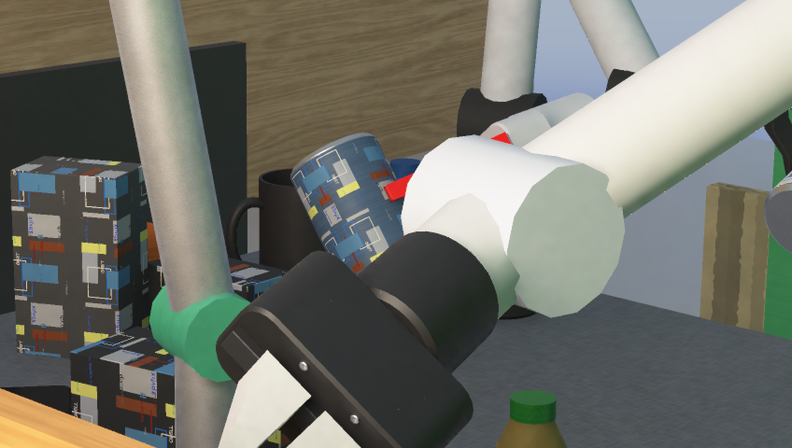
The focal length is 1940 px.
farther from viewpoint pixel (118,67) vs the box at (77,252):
pixel (118,67)
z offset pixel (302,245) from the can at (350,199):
36 centimeters
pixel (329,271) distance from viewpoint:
93 centimeters
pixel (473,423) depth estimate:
153 centimeters
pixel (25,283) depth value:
167 centimeters
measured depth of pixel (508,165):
102 centimeters
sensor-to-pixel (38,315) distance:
167 centimeters
